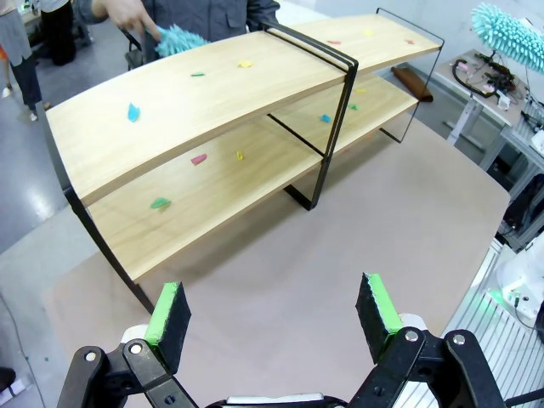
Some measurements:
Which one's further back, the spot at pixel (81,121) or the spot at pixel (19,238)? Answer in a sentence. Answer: Comparing how far the spot at pixel (81,121) and the spot at pixel (19,238) are from the camera, the farther is the spot at pixel (19,238).
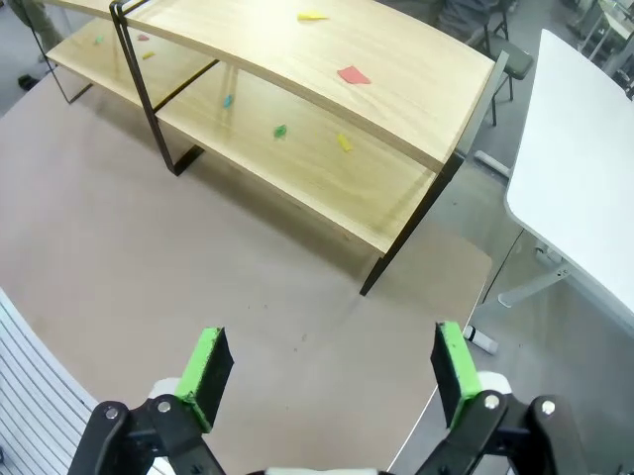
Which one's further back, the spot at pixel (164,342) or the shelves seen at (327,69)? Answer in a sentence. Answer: Comparing how far the spot at pixel (164,342) and the shelves seen at (327,69) are from the camera, the farther is the spot at pixel (164,342).
